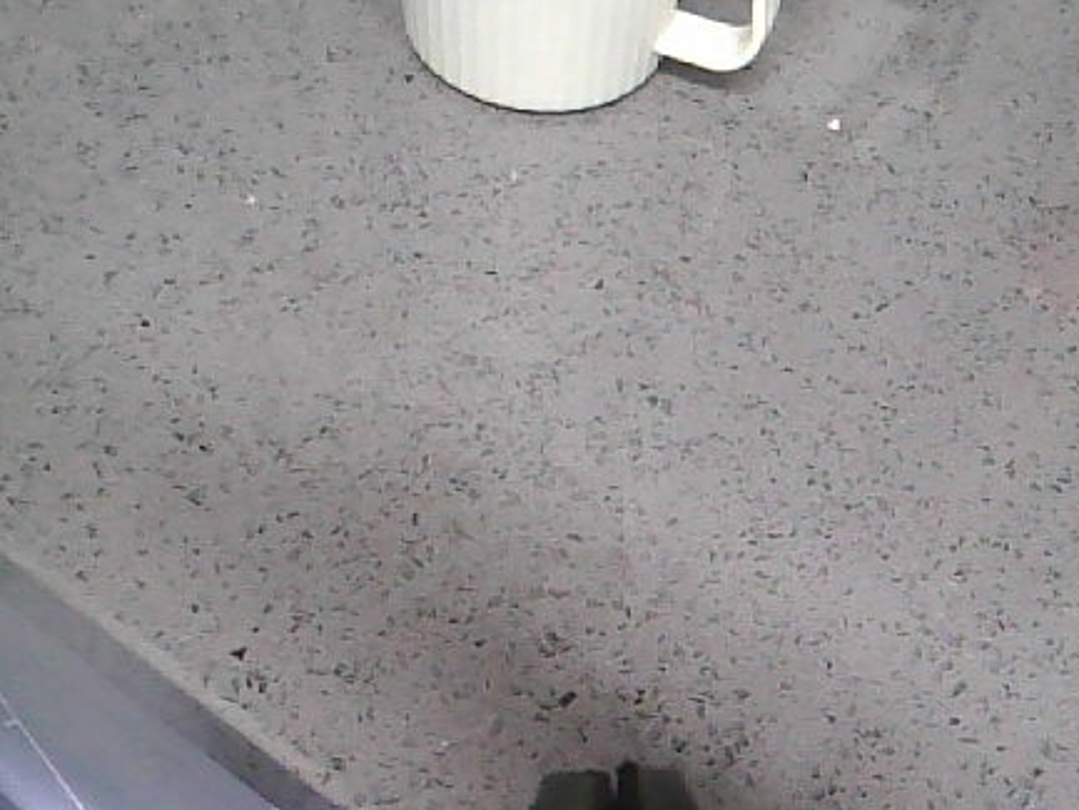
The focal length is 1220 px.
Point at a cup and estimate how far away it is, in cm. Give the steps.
Location: (522, 51)
Edge pixels: (419, 53), (756, 53)
Size in the image = 756 - 419 = 337 px
Real size ≈ 9.0 cm
Depth = focal length · real size / size in the image = 1220 · 9.0 / 337 = 32.6 cm
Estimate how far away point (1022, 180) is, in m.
0.344
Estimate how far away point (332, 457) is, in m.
0.268
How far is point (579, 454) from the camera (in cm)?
27.6
